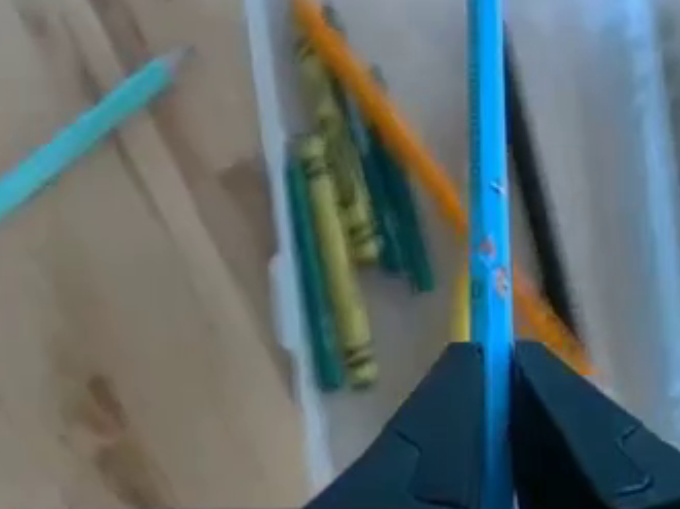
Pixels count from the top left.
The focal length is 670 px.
Query: What advance is still needed to bring the fingertips level with the supply box seen at (582,5)? Give it in cm. Answer in a sentence.
Result: Measured along the approach axis, the fingertips are short of the supply box seen at (582,5) by 18.2 cm.
Query: Tell me the sideways offset of the supply box seen at (582,5) relative to the end effector. Give it in cm. Answer in a sentence.
Result: The horizontal offset in the image from the tool tip to the supply box seen at (582,5) is 5.2 cm to the right.
Query: wrist cam says up or down from the gripper's centerline for the supply box seen at (582,5)? Answer in a sentence.
Result: In this camera frame, the fingers aim at the supply box seen at (582,5) once they move up.
